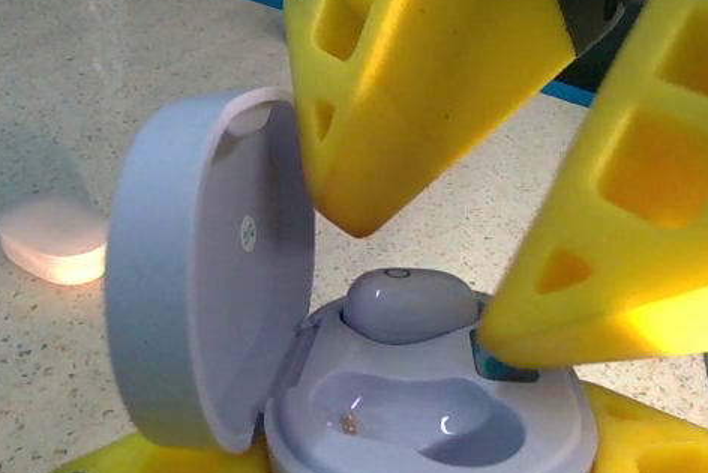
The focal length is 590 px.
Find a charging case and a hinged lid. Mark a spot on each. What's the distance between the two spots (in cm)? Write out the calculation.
Charging case: pixel (411, 457), depth: about 5.7 cm
Hinged lid: pixel (194, 314), depth: about 4.9 cm
Gap in the image plane: about 2.4 cm
Depth gap = 5.7 - 4.9 = 0.8 cm
Distance = sqrt(gap in the image plane^2 + depth gap^2) = sqrt(2.4^2 + 0.8^2) = 2.5 cm
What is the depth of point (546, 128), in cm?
58.0
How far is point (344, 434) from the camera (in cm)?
6.0
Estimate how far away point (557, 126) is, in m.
0.58
